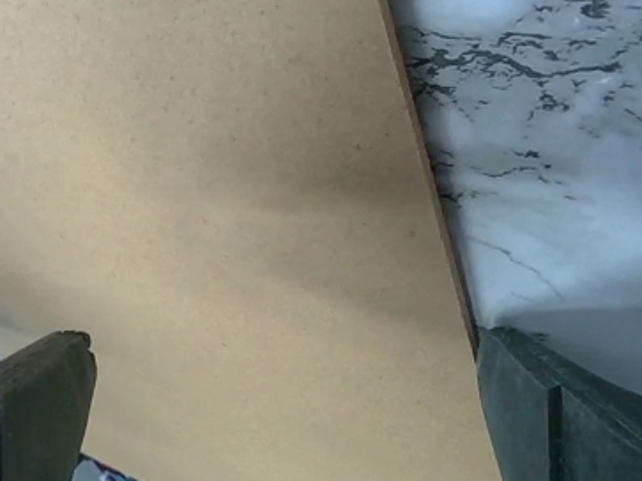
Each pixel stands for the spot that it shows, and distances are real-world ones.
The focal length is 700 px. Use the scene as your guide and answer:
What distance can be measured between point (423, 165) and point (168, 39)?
2.28 inches

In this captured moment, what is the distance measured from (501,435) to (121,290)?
14.5 cm

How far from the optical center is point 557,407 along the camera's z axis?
10.4 cm

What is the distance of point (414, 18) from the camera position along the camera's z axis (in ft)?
0.36

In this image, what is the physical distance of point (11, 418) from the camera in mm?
107

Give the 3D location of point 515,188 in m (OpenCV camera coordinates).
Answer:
(0.033, -0.009, 0.120)

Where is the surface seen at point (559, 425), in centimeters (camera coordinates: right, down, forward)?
(3.6, 2.8, 10.4)

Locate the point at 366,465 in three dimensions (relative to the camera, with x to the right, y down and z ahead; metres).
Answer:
(0.015, 0.072, 0.220)

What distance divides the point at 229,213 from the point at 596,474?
0.10 m

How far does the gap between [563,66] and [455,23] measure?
18mm

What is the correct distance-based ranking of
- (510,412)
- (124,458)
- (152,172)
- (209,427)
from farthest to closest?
(124,458)
(209,427)
(152,172)
(510,412)

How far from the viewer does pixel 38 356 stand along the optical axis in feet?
0.40

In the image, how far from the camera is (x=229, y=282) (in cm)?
19.1

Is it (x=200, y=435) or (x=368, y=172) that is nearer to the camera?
(x=368, y=172)

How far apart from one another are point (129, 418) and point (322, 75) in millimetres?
257

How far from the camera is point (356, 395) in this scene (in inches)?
7.60

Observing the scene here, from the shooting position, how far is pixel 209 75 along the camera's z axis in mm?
140

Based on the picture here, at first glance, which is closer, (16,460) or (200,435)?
(16,460)

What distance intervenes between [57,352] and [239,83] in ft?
0.20

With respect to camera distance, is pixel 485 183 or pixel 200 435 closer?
pixel 485 183

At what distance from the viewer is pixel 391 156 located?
128 millimetres

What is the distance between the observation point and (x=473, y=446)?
0.584 feet

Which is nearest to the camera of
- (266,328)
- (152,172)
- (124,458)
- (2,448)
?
(2,448)
